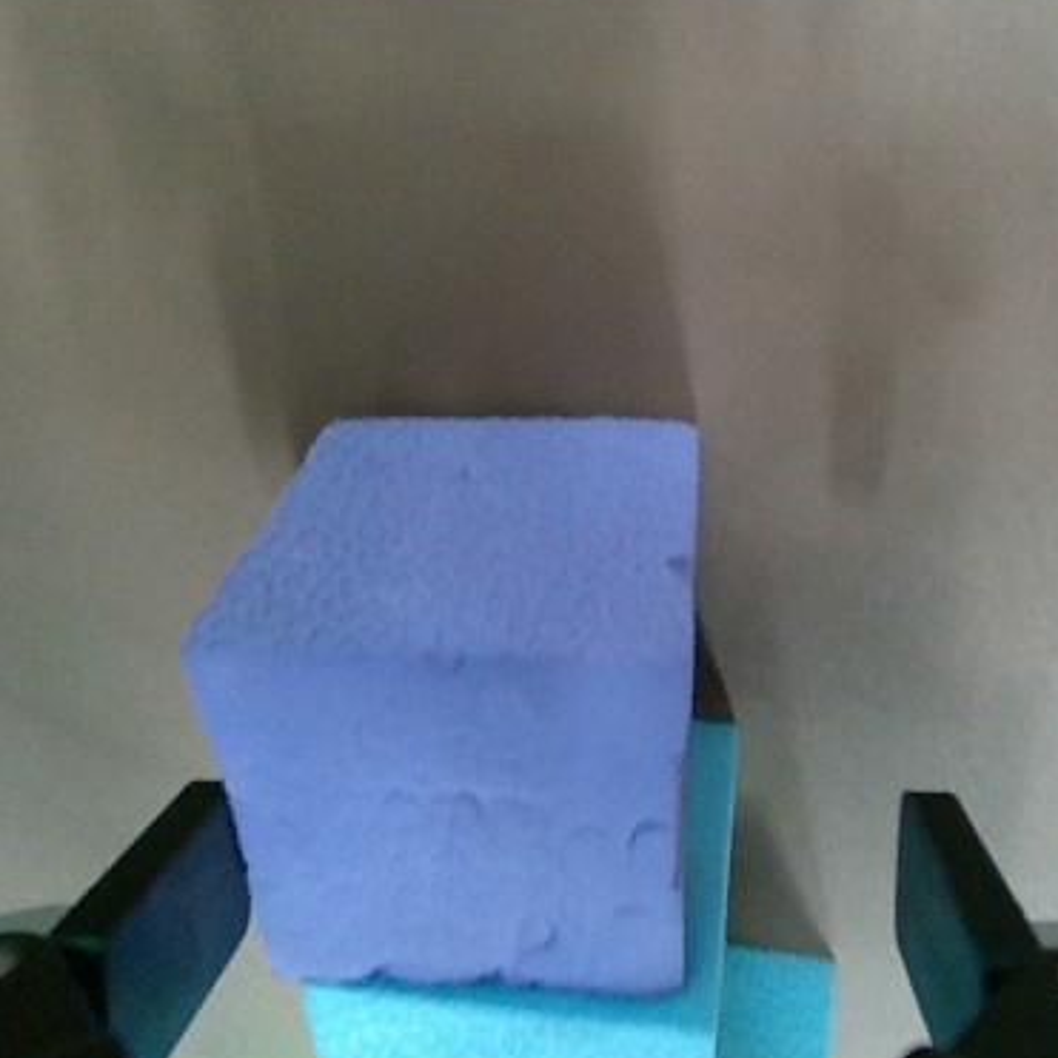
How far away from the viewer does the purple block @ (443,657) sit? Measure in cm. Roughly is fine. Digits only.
12
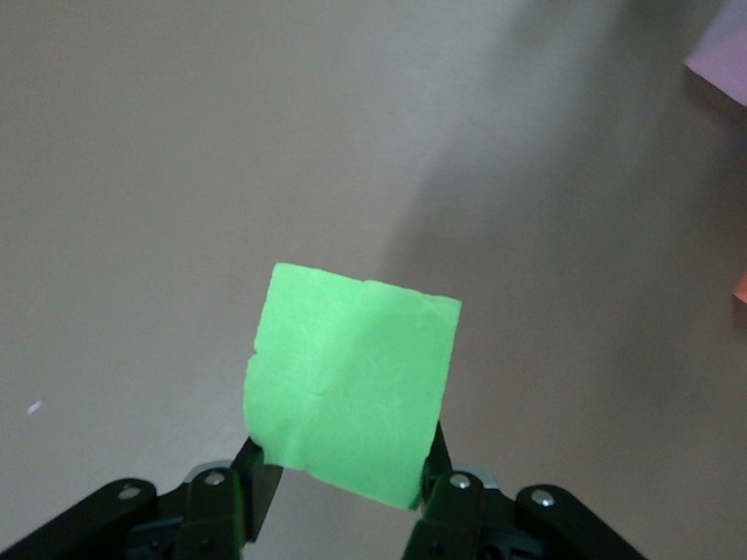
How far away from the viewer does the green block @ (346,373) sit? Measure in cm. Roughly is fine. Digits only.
13
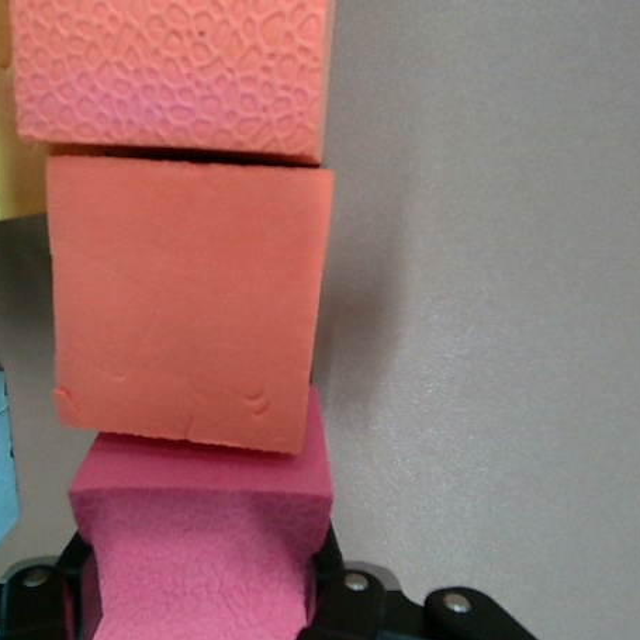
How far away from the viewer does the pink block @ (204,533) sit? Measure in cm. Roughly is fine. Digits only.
13
